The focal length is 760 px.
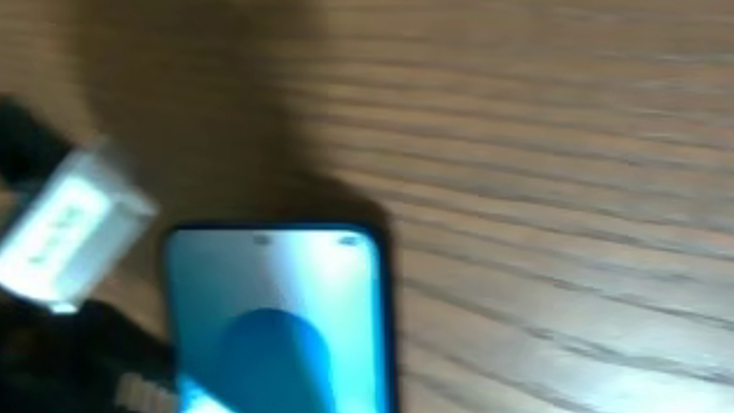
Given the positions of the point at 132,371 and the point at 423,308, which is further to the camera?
the point at 132,371

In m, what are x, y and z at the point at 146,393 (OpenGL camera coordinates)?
(-0.078, -0.066, -0.269)

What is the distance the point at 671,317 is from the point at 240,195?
15.1 cm

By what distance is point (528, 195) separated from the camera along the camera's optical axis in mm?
203

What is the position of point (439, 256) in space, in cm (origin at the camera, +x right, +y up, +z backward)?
(2.2, -1.5, -22.4)

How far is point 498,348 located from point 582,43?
0.288ft

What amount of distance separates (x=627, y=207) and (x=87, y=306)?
182 millimetres

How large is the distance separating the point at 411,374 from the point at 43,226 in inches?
4.55

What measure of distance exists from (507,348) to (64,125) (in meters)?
0.215

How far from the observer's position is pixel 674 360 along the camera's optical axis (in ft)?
0.612

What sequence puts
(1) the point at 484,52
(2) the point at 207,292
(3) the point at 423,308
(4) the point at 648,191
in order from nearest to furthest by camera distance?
(4) the point at 648,191 < (1) the point at 484,52 < (3) the point at 423,308 < (2) the point at 207,292

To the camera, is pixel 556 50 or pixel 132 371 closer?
pixel 556 50

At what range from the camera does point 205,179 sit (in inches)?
11.04

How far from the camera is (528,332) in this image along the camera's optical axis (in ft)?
0.691

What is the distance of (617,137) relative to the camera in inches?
7.32

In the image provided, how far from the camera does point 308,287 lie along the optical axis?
237mm

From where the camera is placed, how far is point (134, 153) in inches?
11.90

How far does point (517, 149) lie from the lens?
0.203 meters

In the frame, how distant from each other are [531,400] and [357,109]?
0.100m

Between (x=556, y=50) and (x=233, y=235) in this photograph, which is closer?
(x=556, y=50)

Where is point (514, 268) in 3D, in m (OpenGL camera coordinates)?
(0.041, -0.017, -0.209)

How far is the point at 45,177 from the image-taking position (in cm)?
20.7

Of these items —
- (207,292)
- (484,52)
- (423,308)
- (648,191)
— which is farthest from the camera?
(207,292)
